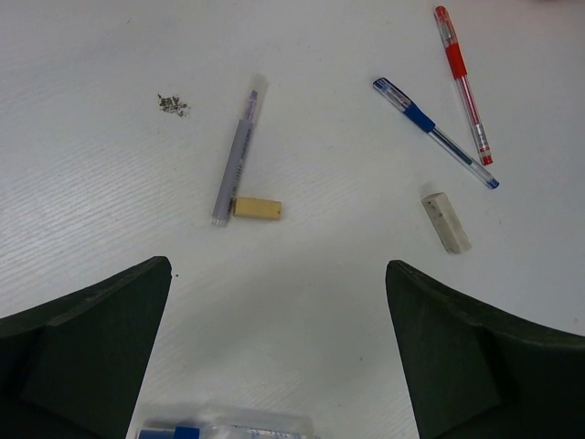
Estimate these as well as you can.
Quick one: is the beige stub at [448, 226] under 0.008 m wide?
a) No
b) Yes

a)

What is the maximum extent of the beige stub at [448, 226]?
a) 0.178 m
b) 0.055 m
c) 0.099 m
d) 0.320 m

b)

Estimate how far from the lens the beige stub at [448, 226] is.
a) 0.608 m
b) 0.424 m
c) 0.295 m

c)

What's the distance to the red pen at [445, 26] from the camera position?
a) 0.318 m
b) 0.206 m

a)

